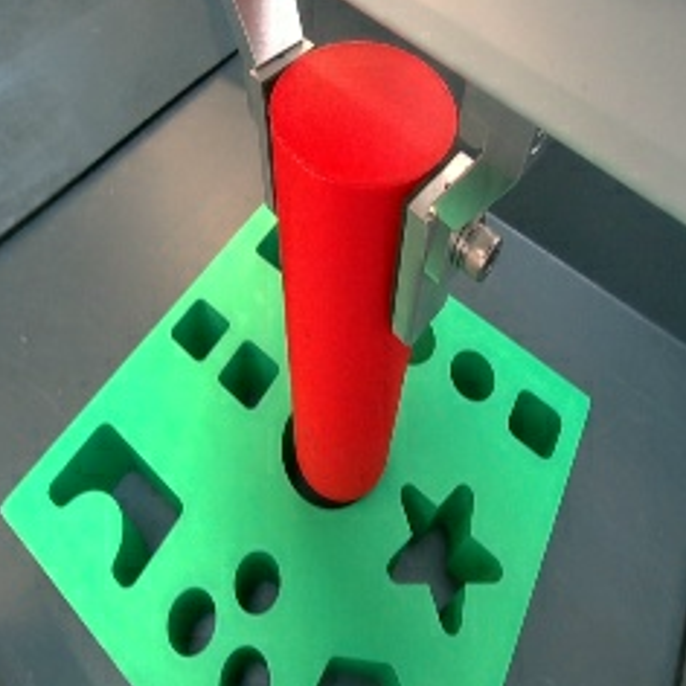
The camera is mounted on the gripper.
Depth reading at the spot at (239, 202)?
0.381 m.

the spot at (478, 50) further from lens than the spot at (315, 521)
No.

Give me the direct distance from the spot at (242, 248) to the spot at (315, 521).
0.143 m.

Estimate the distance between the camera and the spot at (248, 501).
0.227 m.

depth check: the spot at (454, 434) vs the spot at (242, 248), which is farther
The spot at (242, 248).

